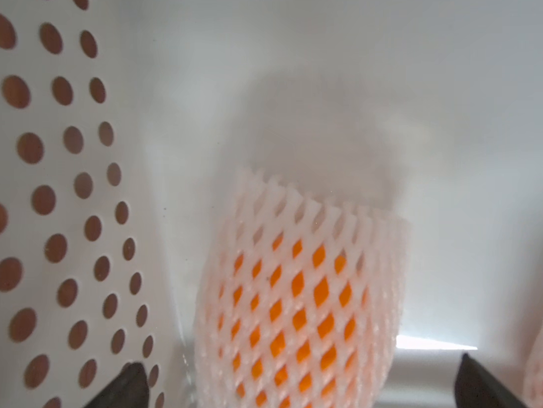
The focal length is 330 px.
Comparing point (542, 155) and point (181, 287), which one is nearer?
point (542, 155)

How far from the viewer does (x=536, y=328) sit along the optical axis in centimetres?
13.8

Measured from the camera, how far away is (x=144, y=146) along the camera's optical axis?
15.6cm

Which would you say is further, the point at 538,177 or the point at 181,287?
the point at 181,287

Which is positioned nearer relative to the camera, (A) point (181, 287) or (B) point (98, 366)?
(B) point (98, 366)

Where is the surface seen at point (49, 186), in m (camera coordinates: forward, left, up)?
(0.116, 0.071, 0.006)

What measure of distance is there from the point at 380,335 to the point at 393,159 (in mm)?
63

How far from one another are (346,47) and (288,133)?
3.9cm

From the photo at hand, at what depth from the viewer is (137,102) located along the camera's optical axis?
15.0cm

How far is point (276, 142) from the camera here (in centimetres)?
14.1

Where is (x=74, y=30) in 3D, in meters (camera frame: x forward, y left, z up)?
(0.121, 0.068, 0.057)

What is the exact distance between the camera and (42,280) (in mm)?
115

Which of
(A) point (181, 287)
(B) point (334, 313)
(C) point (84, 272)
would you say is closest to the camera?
(B) point (334, 313)

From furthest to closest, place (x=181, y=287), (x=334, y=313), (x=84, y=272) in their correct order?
1. (x=181, y=287)
2. (x=84, y=272)
3. (x=334, y=313)

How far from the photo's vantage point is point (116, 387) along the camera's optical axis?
9.0 cm

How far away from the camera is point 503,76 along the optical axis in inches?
4.45

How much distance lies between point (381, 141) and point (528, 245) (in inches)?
2.88

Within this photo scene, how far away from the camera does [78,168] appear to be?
0.126 meters

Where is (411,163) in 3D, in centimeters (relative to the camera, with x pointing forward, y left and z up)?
(13.0, -5.7, 1.6)

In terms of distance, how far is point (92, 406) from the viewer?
3.28 inches

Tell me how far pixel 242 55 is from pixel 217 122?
2.8cm

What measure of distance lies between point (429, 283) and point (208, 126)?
0.116m

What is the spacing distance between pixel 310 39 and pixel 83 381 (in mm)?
144
